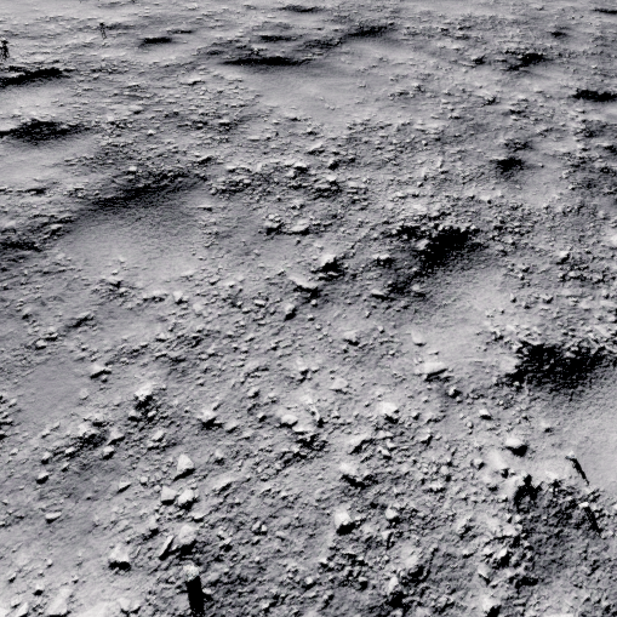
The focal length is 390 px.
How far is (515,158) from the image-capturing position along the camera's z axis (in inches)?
134

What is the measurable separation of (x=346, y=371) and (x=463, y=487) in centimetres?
78

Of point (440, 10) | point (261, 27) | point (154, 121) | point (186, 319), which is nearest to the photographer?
point (186, 319)

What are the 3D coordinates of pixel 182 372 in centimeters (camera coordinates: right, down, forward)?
(-65, 32, 210)

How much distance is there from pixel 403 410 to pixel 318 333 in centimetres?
62

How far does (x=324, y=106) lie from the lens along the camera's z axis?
3.71m

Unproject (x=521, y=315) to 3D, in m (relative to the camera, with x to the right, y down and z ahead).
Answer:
(1.37, 0.04, 2.41)

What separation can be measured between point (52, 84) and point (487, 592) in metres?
4.93

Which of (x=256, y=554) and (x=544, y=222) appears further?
(x=544, y=222)

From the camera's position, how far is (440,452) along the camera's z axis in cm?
192

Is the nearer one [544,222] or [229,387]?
[229,387]

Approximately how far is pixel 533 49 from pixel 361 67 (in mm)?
2766

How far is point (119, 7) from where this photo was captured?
4.93 m

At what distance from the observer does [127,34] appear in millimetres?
4413

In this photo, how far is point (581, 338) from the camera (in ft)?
7.69

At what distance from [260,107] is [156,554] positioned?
138 inches

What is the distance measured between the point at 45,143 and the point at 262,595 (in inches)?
134

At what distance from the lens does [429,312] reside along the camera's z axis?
7.82ft

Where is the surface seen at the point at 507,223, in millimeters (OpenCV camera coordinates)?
(1556, -668, 2894)

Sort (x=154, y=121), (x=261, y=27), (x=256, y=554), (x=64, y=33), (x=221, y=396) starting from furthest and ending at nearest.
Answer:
(x=261, y=27)
(x=64, y=33)
(x=154, y=121)
(x=221, y=396)
(x=256, y=554)

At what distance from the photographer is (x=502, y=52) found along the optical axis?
15.9 ft

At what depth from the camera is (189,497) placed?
178cm

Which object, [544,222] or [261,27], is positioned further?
[261,27]
